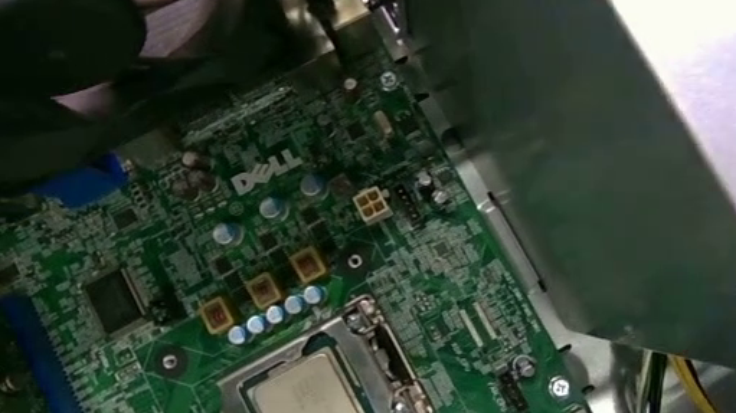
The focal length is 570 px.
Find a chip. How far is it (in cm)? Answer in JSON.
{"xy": [111, 294], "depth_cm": 20.6}
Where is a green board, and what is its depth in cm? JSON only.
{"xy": [431, 265], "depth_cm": 21.4}
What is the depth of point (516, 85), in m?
0.133
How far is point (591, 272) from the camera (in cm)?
15.3
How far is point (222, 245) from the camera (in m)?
0.211
